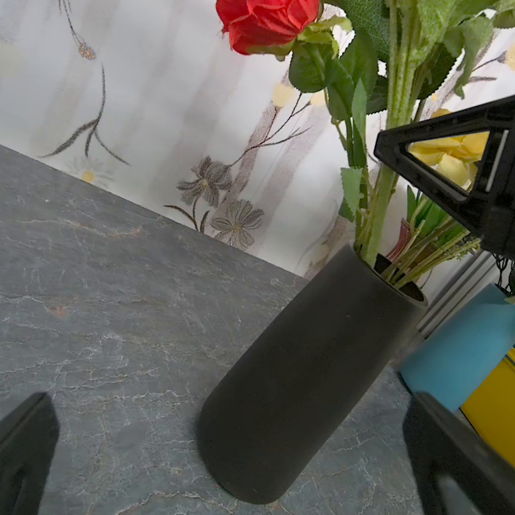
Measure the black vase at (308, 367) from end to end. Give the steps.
True span ≈ 20.3 cm
Opposite edges: (216, 482), (380, 279)
Span in the image = sqrt((380 - 216)^2 + (482 - 279)^2) = 261 px
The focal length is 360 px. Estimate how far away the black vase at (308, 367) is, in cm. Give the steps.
Depth = focal length * true span / span in the image = 360 * 20.3 / 261 = 28.0 cm
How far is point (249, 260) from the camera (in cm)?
66.5
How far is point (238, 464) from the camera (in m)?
0.282
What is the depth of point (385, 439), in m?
0.464
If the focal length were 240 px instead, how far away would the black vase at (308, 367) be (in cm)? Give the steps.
Depth = focal length * true span / span in the image = 240 * 20.3 / 261 = 18.7 cm
